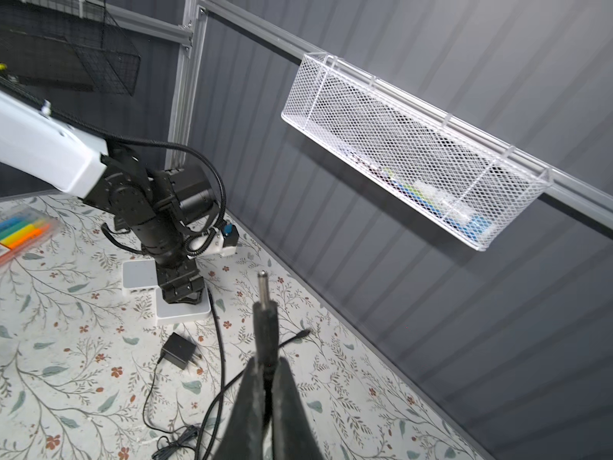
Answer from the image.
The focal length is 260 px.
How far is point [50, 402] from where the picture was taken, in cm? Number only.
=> 31
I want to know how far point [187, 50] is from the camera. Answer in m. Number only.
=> 0.69
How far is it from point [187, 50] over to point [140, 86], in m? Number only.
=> 0.17
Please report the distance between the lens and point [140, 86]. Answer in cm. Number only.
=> 65
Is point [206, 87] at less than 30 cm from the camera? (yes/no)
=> no
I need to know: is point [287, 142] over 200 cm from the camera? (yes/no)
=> no
